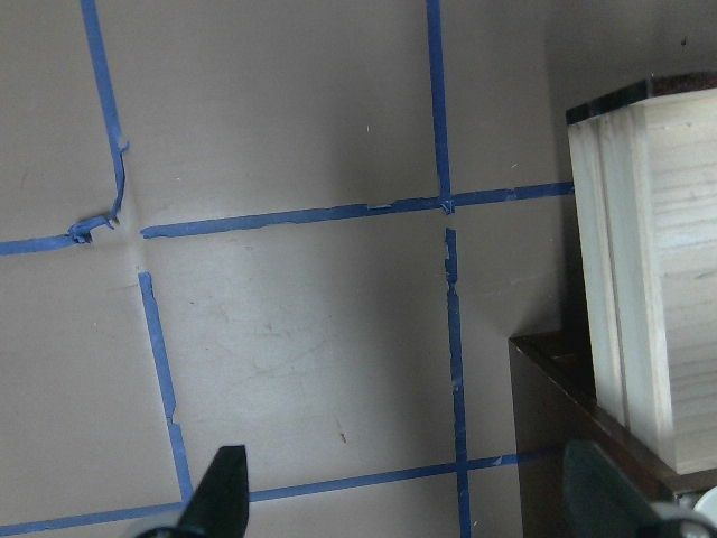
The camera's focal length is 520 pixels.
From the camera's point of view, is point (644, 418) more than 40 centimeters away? No.
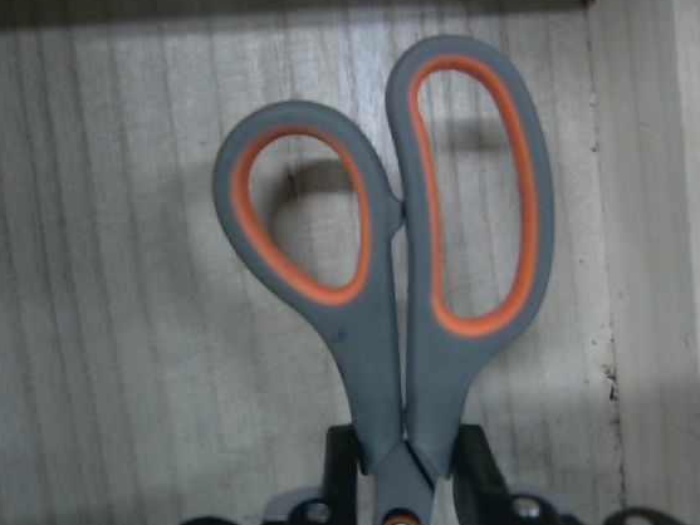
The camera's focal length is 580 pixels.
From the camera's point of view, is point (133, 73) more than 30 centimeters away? No.
